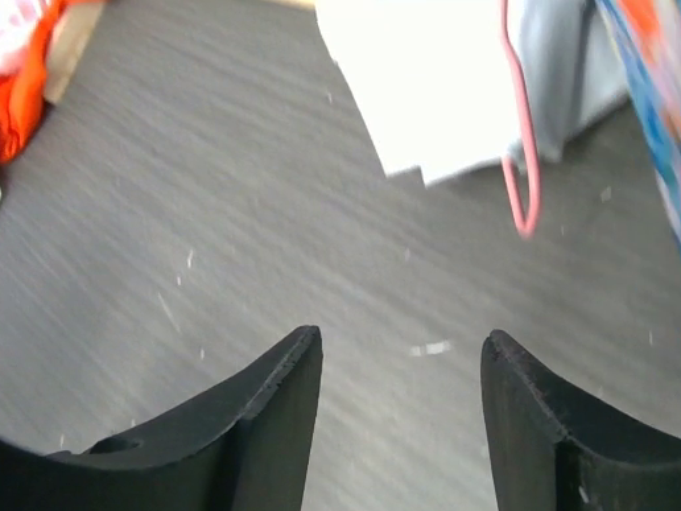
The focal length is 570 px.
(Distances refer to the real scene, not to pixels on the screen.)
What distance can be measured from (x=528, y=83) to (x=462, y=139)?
3.5 cm

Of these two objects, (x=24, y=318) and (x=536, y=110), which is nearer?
(x=536, y=110)

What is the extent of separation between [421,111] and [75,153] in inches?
13.36

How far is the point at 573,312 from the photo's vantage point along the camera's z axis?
0.278 meters

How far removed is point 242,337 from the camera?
0.375m

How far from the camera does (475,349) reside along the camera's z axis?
29.9 cm

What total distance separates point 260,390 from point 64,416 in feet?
1.310

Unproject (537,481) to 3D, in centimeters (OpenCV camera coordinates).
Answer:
(2.9, 3.3, 8.0)

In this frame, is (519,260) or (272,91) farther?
(272,91)

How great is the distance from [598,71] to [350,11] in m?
0.119

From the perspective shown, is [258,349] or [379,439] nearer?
[379,439]

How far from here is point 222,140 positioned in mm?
415

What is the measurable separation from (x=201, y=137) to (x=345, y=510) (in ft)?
0.887

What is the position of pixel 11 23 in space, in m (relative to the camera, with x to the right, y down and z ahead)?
(-0.258, -0.184, 0.489)

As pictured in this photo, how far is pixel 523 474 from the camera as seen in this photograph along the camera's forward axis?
0.090 metres

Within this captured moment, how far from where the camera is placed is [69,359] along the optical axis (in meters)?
0.448

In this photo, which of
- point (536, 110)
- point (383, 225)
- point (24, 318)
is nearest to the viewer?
point (536, 110)

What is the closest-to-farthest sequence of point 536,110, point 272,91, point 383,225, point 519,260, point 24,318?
point 536,110, point 519,260, point 383,225, point 272,91, point 24,318

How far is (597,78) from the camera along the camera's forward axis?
247mm

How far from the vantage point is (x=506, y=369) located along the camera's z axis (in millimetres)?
107

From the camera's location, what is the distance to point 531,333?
11.28 inches

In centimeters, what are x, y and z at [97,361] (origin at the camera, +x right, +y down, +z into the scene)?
(-17.4, 7.7, 43.3)

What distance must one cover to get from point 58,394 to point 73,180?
16.7 cm
